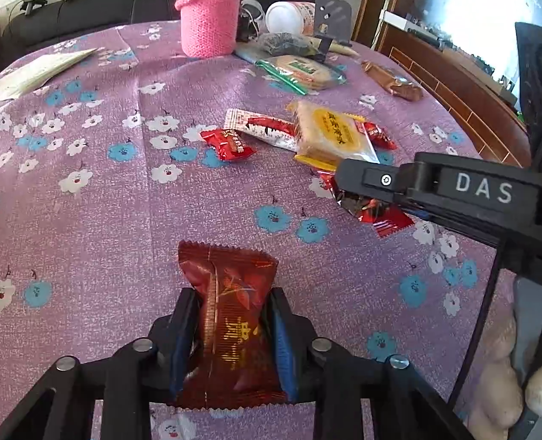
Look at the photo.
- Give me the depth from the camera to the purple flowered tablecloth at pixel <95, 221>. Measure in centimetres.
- 13.4 cm from the camera.
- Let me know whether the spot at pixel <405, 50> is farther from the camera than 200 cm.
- No
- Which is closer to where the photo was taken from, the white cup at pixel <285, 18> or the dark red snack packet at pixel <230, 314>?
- Looks like the dark red snack packet.
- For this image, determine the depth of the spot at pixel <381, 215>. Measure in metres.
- It's about 0.134 m away.
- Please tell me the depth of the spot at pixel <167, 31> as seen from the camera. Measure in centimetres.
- Its depth is about 36.7 cm.
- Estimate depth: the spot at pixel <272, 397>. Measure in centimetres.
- Somewhere near 8.4 cm.
